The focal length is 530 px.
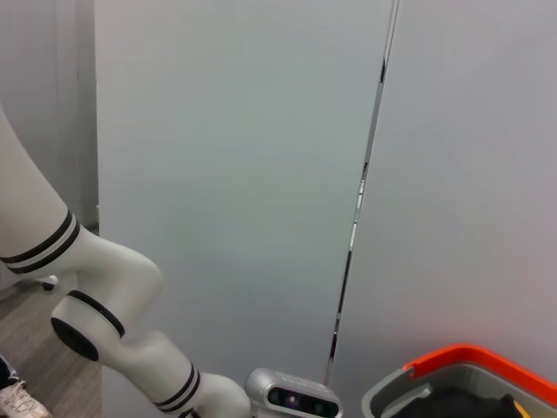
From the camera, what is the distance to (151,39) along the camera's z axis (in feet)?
2.409

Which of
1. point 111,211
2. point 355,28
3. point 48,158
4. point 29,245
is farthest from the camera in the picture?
point 48,158

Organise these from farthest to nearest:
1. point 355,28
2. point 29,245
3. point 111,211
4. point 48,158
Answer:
point 48,158 → point 111,211 → point 355,28 → point 29,245

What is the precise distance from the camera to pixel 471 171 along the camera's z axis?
722 millimetres

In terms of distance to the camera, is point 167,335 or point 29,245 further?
point 167,335

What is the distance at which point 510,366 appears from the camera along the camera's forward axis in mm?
752

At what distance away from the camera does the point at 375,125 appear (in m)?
0.722

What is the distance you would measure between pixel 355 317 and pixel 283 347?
13.6 centimetres

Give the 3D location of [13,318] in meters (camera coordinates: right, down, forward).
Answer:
(-1.102, 0.437, 2.166)

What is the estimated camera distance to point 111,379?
0.937 m

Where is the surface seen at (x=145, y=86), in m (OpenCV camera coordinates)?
(-0.199, -0.178, 0.760)

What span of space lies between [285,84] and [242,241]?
25.1 centimetres

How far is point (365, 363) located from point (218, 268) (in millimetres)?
284

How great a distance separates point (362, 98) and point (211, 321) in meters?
0.441

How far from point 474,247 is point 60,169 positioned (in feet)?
7.009

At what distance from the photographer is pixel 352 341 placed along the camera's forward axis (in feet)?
2.782

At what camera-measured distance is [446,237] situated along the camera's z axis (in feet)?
2.494

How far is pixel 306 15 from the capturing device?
686 mm

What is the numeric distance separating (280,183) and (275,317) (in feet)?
0.755

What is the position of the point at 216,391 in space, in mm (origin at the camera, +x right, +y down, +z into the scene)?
(-76, 202, 593)

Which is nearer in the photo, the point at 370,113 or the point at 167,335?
the point at 370,113

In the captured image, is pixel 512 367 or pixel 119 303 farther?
pixel 512 367

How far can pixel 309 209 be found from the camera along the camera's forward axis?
0.782 meters
